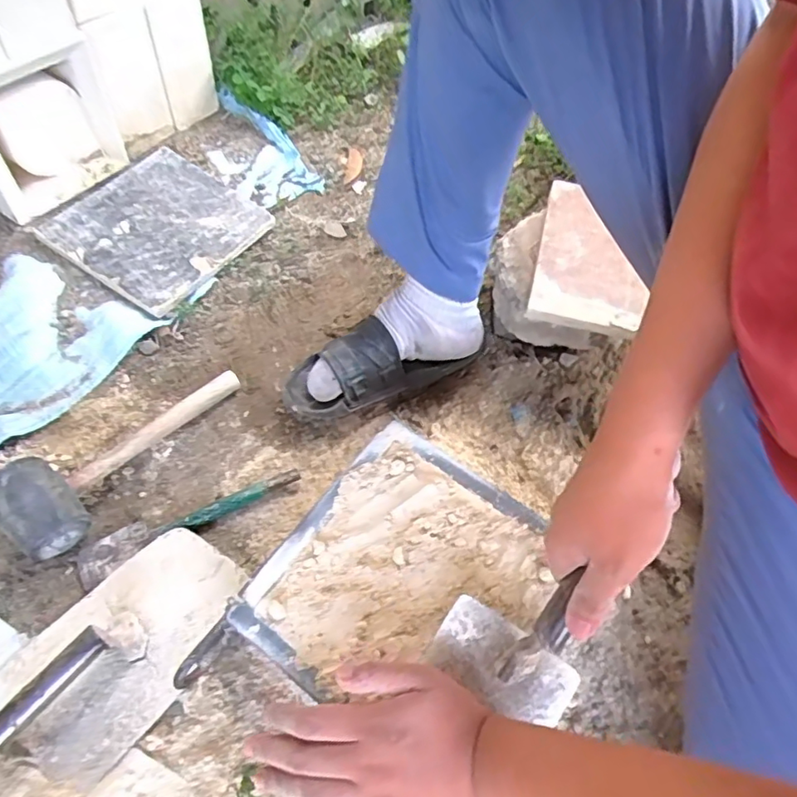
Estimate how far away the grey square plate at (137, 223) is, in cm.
85.7
